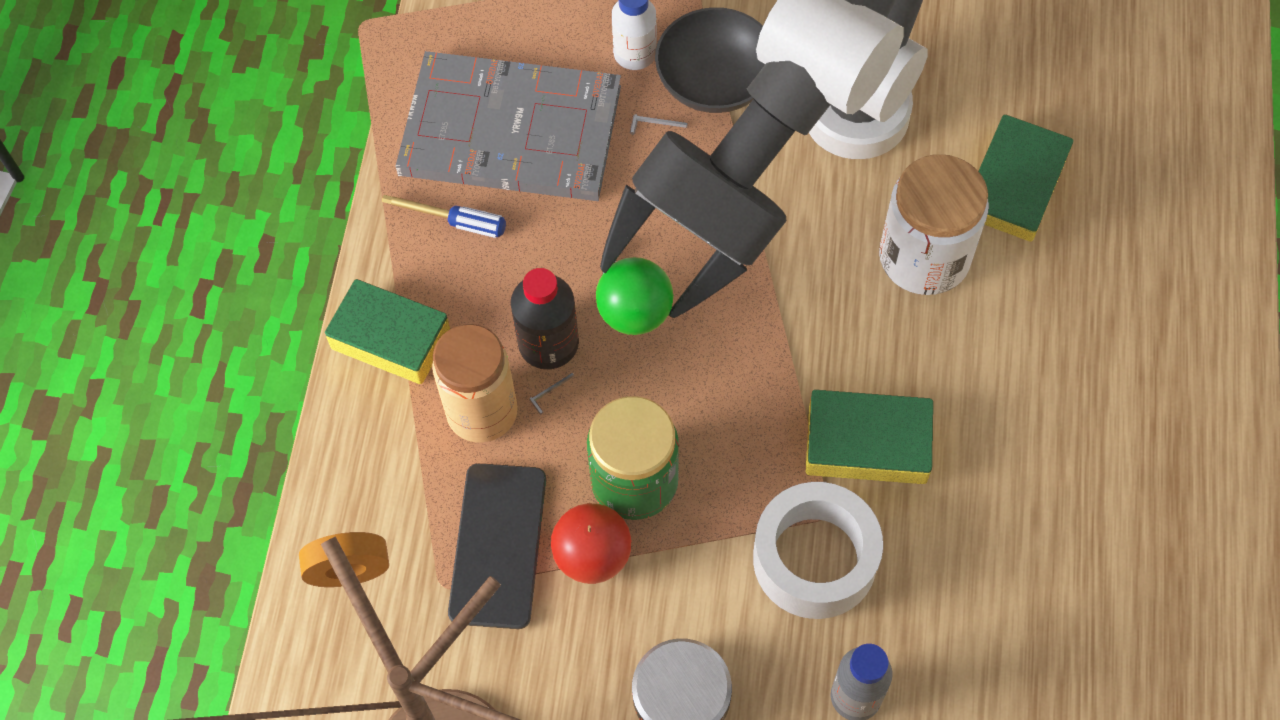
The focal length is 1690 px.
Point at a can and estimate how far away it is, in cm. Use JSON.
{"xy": [681, 683], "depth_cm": 143.7}
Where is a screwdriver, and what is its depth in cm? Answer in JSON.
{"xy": [457, 216], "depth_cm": 165.1}
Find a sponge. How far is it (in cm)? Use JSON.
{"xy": [1022, 175], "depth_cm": 165.8}
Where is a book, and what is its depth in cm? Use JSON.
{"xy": [510, 126], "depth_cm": 169.8}
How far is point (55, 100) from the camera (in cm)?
276.9
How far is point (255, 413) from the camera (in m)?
2.522
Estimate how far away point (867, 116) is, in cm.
166.7
